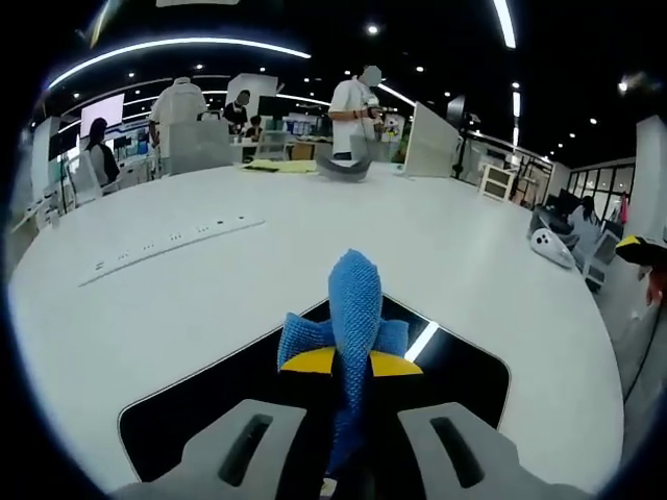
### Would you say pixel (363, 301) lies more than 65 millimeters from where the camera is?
yes

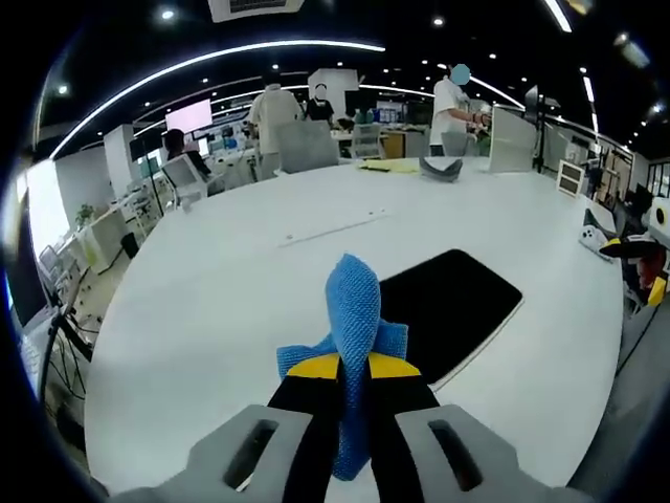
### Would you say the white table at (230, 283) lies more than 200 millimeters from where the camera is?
yes

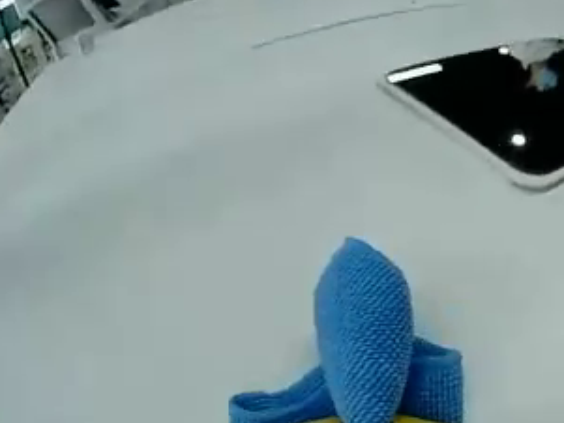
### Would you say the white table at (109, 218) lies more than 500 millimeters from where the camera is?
no

